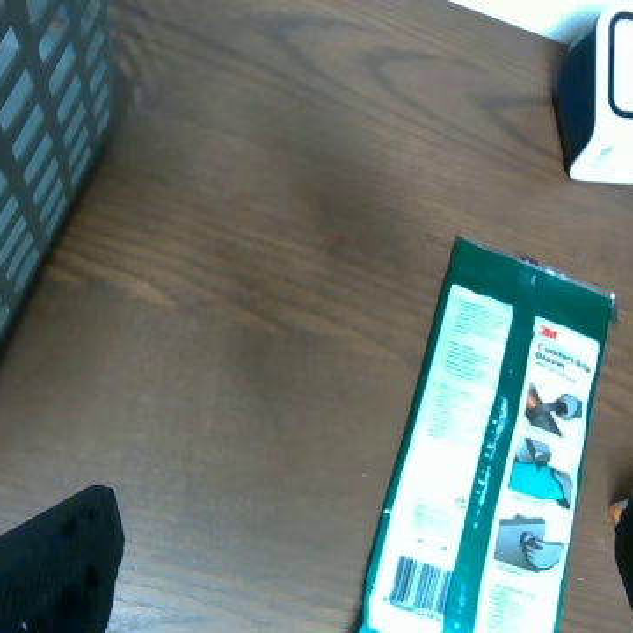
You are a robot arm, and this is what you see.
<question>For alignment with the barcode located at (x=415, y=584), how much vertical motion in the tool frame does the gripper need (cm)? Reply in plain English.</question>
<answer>Move 24.0 centimetres down.</answer>
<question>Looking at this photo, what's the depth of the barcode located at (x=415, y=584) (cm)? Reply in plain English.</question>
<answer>The camera is 36.3 centimetres from the barcode located at (x=415, y=584).</answer>
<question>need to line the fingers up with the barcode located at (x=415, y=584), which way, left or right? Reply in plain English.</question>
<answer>Right, as far as I can tell.</answer>
